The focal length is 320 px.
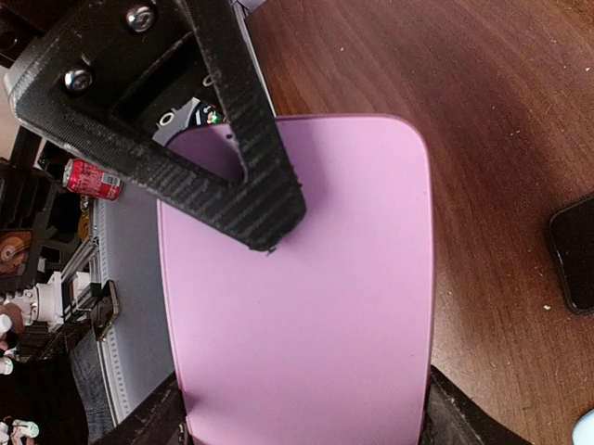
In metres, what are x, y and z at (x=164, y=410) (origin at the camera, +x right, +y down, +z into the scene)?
(-0.039, 0.055, 0.073)

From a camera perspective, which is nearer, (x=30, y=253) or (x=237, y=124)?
(x=237, y=124)

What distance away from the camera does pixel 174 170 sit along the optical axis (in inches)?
2.55

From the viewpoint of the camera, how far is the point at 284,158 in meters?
0.067

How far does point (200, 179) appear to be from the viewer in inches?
2.59

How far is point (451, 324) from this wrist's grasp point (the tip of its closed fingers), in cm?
15.9

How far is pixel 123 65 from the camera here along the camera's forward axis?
64 millimetres

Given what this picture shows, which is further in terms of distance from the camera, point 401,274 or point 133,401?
point 133,401

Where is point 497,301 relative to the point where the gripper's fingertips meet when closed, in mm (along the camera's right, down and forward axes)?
(138, 4, 98)

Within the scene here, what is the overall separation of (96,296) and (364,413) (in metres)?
0.634

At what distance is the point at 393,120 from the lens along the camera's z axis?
0.074 m

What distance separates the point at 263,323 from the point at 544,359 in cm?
21.2

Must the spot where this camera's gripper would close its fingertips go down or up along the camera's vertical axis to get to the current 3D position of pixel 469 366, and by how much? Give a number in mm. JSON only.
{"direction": "down", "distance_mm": 53}

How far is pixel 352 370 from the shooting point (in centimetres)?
7.5

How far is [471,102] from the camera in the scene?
0.726 feet

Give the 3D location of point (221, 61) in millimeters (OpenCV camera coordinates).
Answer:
(-18, -35, 62)

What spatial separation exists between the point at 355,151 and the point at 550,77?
0.240 meters

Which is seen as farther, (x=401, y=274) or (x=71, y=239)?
(x=71, y=239)

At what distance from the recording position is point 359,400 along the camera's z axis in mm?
75

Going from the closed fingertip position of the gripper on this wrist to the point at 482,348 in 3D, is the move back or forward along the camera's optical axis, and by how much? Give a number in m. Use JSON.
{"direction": "forward", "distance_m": 0.097}

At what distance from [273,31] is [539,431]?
51.7cm

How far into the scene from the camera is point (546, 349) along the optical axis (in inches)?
6.35

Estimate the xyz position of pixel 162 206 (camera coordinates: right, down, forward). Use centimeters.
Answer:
(-3.5, -0.3, 7.5)

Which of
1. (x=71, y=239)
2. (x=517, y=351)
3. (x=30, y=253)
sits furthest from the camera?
(x=71, y=239)

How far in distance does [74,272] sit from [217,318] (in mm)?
796

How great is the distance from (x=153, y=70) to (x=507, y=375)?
262 millimetres

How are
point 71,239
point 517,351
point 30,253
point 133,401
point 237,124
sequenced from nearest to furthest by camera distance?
point 237,124 < point 30,253 < point 517,351 < point 133,401 < point 71,239
